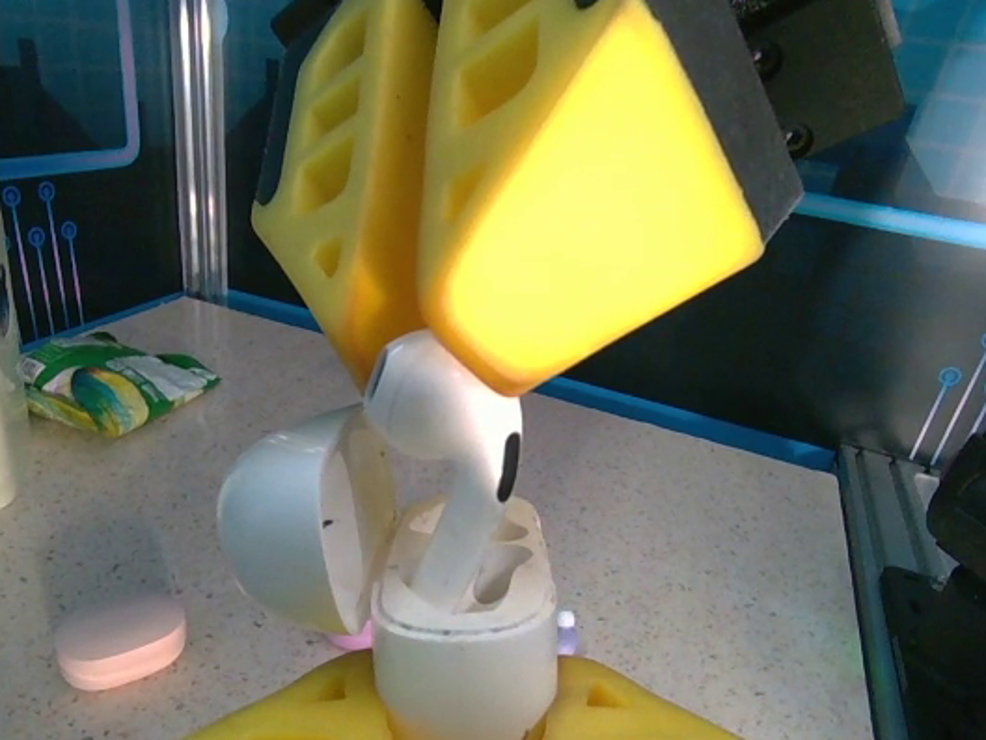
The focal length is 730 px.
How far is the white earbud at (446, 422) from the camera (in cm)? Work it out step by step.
Actual span ≈ 2.4 cm
Endpoints: (422, 330), (482, 559)
Apparent span = √((482 − 422)² + (559 − 330)²) = 237 px
Distance from the camera = focal length × actual span / apparent span = 730 × 2.4 / 237 = 7.4 cm
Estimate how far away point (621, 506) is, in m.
0.54
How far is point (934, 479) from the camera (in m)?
0.64
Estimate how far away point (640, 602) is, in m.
0.45
